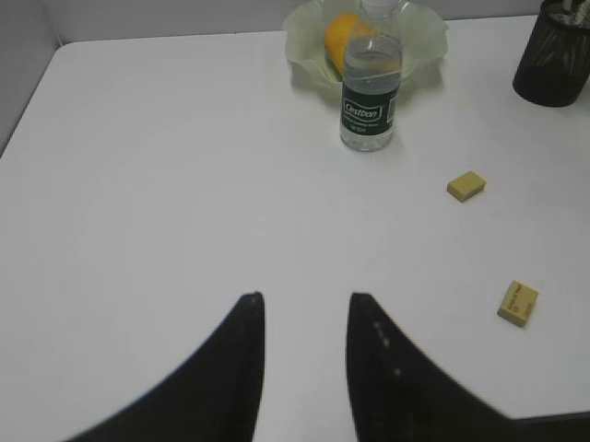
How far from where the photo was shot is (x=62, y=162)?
0.51 metres

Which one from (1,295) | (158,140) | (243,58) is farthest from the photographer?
(243,58)

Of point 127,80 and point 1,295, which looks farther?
point 127,80

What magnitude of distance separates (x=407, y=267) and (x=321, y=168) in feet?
0.48

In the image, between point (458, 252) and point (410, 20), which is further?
point (410, 20)

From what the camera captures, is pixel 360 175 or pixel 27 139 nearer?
pixel 360 175

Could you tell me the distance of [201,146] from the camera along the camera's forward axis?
51.8cm

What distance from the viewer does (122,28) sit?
666 millimetres

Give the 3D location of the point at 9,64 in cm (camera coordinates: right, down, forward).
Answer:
(-34.0, -16.6, 54.5)

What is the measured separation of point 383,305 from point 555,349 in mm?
132

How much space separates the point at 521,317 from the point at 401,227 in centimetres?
12.5

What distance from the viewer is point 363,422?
0.10 metres

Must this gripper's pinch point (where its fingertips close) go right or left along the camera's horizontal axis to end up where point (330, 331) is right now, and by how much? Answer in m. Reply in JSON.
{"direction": "right", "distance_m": 0.026}

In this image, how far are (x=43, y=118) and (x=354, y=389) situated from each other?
57.3cm

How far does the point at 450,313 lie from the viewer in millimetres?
372

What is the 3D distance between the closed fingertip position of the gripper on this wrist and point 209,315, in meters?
0.27

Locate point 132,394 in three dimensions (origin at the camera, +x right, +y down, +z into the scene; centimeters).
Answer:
(-11.9, 14.0, 33.6)

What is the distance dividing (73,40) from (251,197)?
0.42m

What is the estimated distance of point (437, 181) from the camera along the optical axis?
0.47m

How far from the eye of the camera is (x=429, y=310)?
14.75 inches

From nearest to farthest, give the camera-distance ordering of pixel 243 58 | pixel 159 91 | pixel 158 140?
pixel 158 140 → pixel 159 91 → pixel 243 58

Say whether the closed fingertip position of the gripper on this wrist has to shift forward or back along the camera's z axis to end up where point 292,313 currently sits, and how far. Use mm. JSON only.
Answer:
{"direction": "forward", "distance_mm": 255}

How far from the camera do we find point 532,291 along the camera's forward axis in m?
0.37

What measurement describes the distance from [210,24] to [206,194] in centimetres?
32.7

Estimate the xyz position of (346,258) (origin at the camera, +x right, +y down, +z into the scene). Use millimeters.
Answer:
(46, 49, 410)

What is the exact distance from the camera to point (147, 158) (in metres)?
0.51

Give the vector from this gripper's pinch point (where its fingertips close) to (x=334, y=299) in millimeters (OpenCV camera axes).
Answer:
(31, 49, 263)
